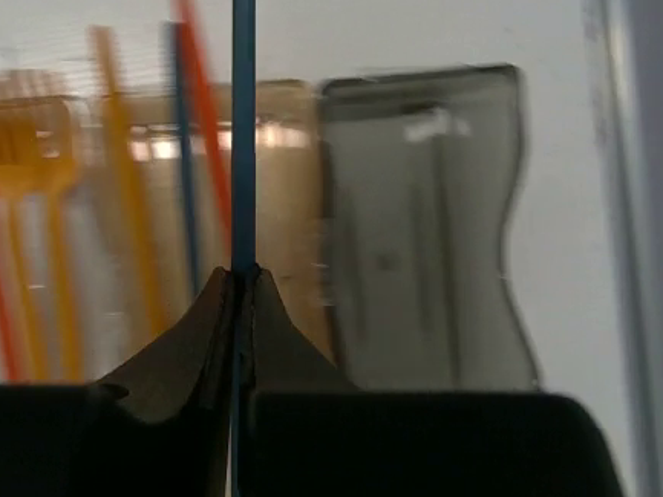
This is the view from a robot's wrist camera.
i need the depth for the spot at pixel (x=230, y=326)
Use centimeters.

10.4 centimeters.

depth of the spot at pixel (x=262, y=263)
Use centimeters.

28.1 centimeters.

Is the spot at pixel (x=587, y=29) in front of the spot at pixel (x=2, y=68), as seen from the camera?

No.

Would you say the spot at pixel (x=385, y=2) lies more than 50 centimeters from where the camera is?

No.

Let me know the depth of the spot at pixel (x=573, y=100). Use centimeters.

30.9 centimeters.

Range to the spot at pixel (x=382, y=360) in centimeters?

29.9 centimeters.

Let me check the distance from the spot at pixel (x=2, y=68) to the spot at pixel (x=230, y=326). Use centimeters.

21.5 centimeters.

